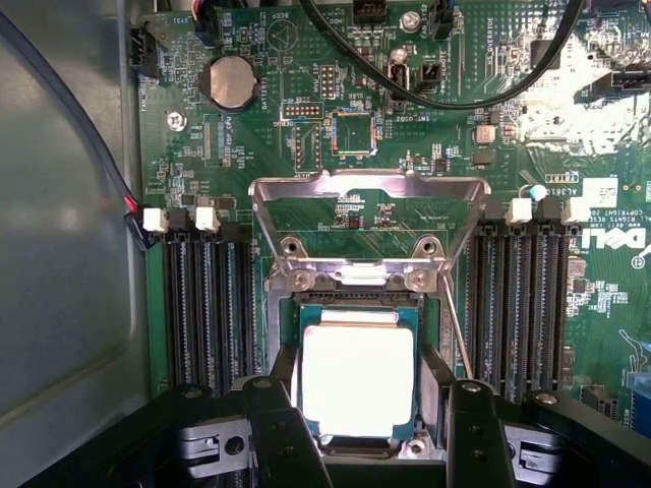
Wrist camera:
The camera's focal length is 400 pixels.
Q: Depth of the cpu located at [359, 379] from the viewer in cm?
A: around 14.1 cm
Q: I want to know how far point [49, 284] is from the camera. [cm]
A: around 12.1 cm
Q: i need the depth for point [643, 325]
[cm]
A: around 16.1 cm
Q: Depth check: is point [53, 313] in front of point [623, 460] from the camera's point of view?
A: no
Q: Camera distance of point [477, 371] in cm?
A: around 16.3 cm
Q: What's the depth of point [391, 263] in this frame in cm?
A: around 15.7 cm
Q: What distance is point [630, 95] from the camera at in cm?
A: around 15.3 cm
